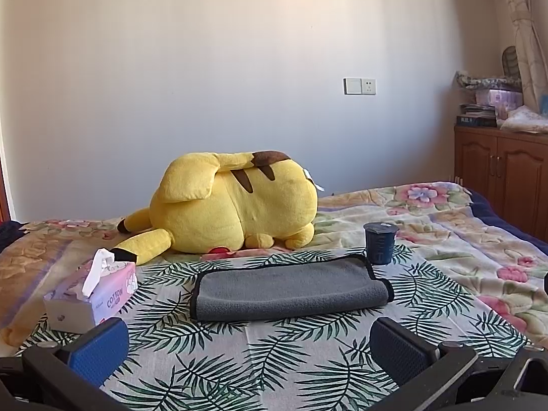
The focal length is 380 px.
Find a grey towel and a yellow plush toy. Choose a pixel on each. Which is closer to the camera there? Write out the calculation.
Grey towel: at (302, 281), depth: about 58.4 cm
Yellow plush toy: at (210, 202), depth: about 78.0 cm
Compare the depths: 58.4 < 78.0
Closer to the camera: grey towel
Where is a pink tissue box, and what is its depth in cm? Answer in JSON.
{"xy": [70, 313], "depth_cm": 45.9}
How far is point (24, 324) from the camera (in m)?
0.505
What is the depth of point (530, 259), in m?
0.643
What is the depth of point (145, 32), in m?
1.542
